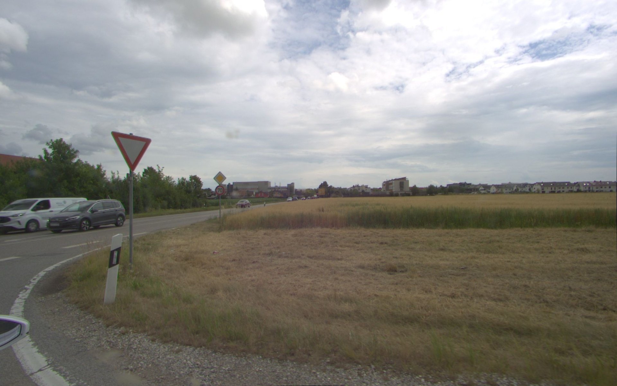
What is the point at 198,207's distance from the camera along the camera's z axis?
170 feet

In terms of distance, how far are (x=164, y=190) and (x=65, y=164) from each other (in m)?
19.4

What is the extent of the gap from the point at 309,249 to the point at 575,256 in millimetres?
7318

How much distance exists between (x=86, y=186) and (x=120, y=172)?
10683 millimetres

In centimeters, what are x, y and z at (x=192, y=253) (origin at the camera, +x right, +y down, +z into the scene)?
(-329, 147, 890)

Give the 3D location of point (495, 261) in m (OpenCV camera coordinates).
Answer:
(4.70, 1.53, 7.96)

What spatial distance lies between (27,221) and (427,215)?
22.1 m

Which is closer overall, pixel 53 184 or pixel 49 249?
pixel 49 249

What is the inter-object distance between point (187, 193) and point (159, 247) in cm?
5324

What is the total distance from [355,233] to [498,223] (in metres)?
8.06

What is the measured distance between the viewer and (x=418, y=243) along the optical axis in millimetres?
10941

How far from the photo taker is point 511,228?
14.9 m

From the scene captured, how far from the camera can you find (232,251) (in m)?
8.92

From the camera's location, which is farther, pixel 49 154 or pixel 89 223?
pixel 49 154

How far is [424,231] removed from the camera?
45.0 ft

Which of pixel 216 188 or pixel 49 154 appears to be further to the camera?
pixel 49 154

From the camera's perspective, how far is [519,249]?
9.77m

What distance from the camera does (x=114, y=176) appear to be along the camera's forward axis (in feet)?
150

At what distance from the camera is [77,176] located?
3439 cm

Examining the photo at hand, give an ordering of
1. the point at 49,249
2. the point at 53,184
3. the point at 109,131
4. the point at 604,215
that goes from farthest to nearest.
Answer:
the point at 53,184, the point at 604,215, the point at 49,249, the point at 109,131

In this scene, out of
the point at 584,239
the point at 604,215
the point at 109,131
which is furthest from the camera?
the point at 604,215

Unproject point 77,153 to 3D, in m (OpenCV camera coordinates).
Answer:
(-25.61, -4.77, 34.93)

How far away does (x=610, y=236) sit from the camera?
12.0 metres
